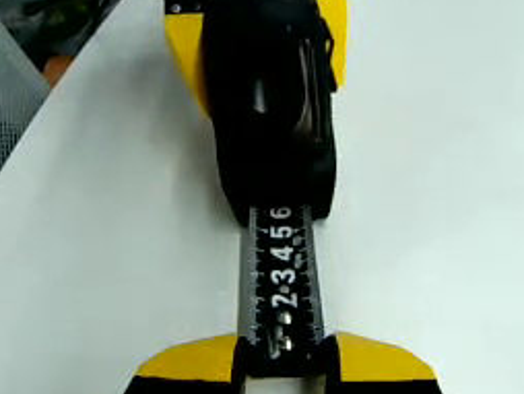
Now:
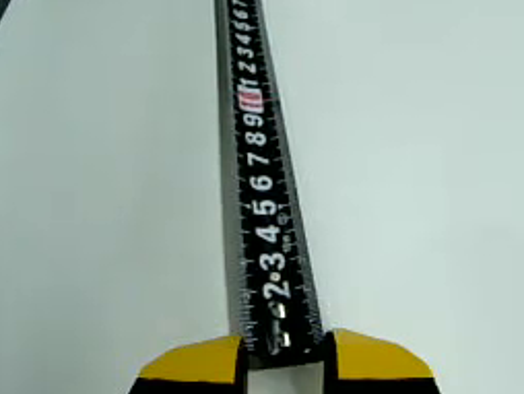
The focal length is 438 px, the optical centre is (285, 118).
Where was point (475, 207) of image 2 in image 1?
out of view
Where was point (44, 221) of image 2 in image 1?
out of view
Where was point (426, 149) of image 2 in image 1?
out of view
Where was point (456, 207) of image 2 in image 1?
out of view
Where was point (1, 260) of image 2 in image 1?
out of view
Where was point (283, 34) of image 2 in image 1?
out of view
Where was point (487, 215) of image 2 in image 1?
out of view
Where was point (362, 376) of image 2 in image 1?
on the gripper
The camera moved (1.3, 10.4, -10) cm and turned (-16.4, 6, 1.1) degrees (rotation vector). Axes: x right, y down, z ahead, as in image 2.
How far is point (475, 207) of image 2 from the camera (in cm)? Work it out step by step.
Match in image 1: out of view, so can't triangulate
Depth ≈ 15.4 cm
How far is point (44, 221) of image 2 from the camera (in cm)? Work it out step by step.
Match in image 1: out of view, so can't triangulate
Depth ≈ 15.4 cm
